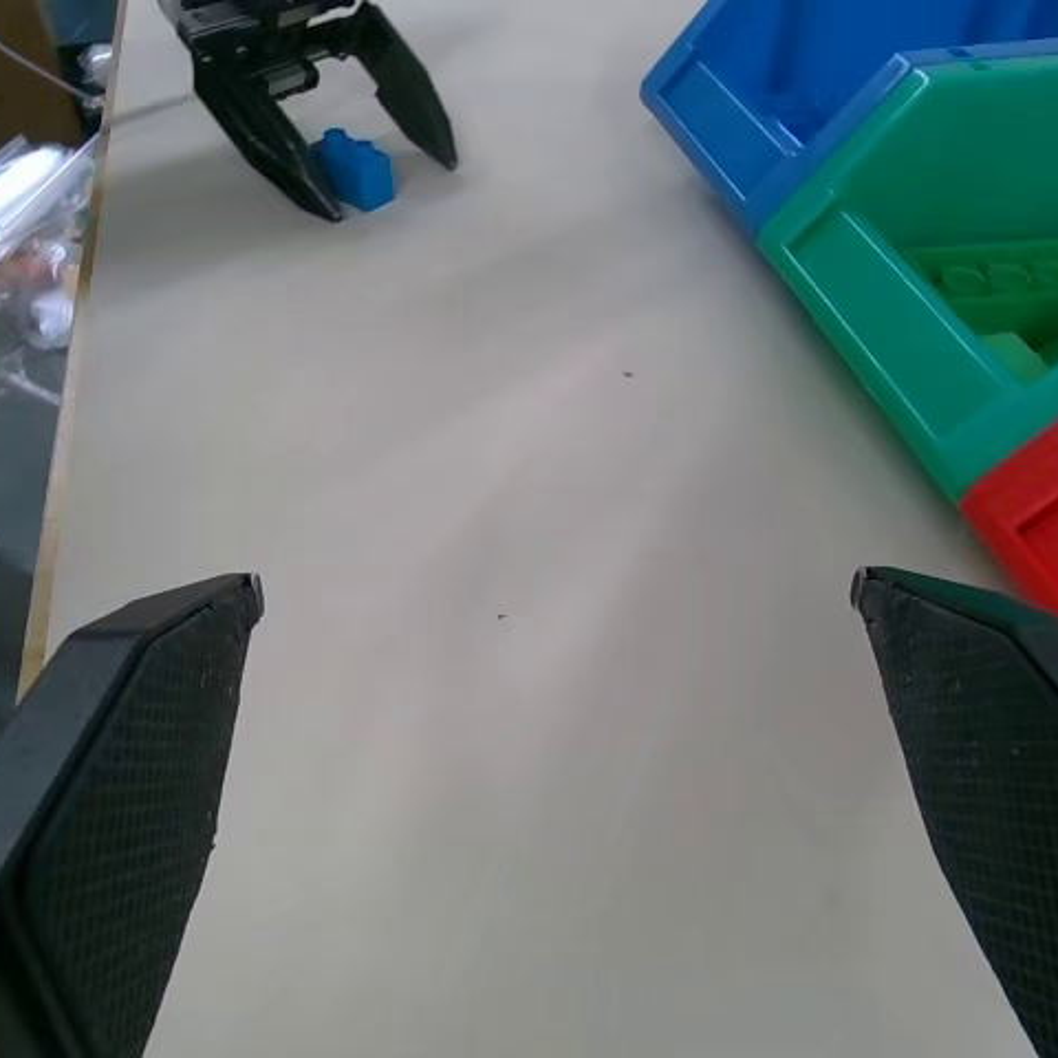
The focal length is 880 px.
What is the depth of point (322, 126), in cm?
39.2
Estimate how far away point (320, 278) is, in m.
0.331
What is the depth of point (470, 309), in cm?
31.8
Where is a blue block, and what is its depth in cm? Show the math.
Position in the image: (360, 175)
Endpoints: (337, 129), (378, 205)
Span in the image = √((378 − 337)² + (205 − 129)²) = 86 px
Real span ≈ 3.2 cm
Distance from the camera = focal length × real span ÷ span in the image = 880 × 3.2 ÷ 86 = 32.7 cm
